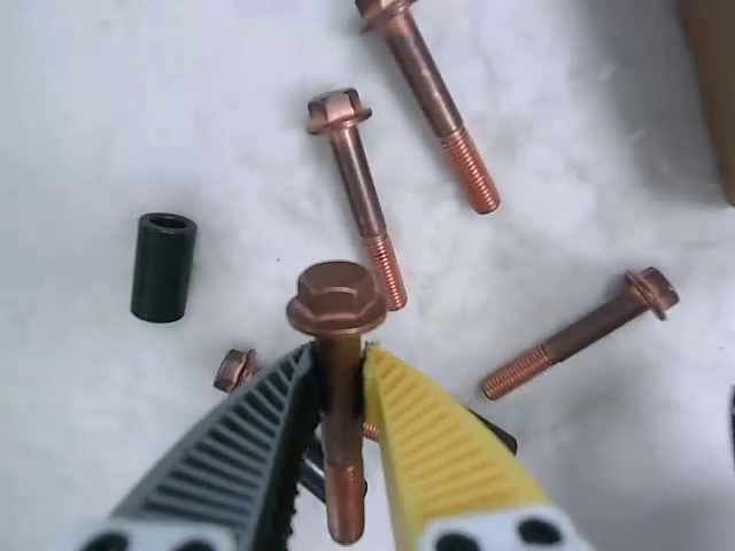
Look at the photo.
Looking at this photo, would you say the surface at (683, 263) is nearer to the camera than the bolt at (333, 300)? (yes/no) No
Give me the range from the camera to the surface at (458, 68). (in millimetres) 158
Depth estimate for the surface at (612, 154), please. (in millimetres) 166
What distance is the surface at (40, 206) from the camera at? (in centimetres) 17.9
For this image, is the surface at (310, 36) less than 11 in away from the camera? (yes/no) Yes
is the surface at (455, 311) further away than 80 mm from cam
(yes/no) Yes
